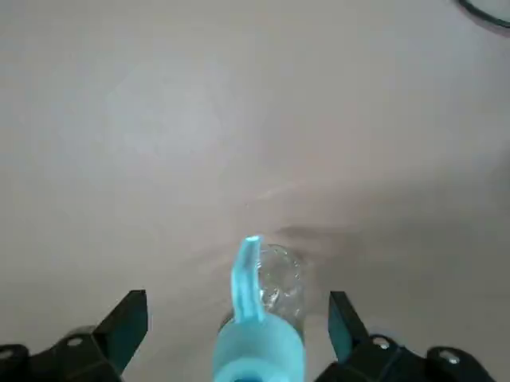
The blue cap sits 5.7 cm from the gripper's fingertips.
